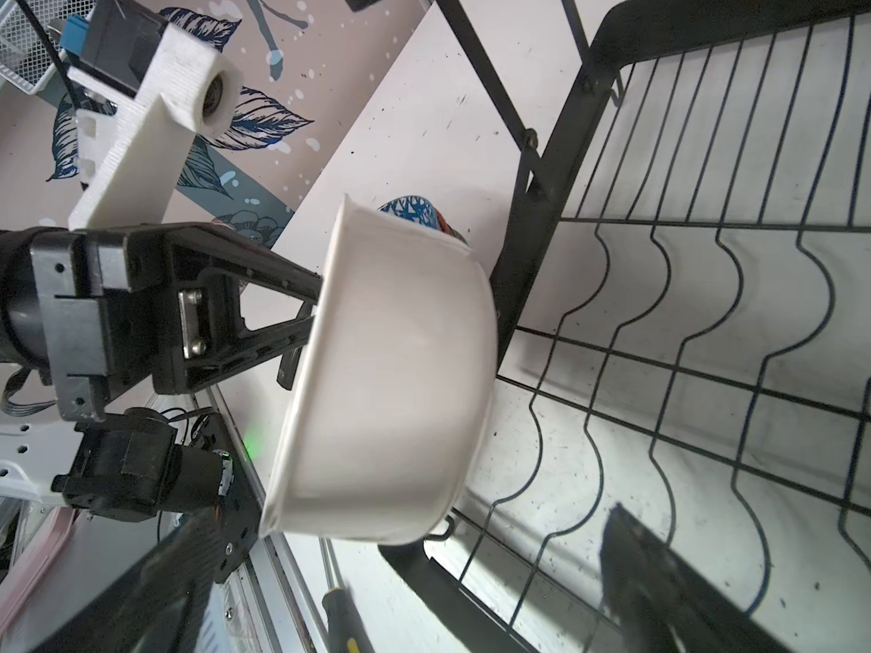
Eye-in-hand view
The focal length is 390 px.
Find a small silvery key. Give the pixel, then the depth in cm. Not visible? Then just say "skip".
skip
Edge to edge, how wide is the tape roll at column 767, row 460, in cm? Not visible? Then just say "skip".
skip
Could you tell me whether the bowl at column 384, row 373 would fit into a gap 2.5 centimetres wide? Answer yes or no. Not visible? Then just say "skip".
no
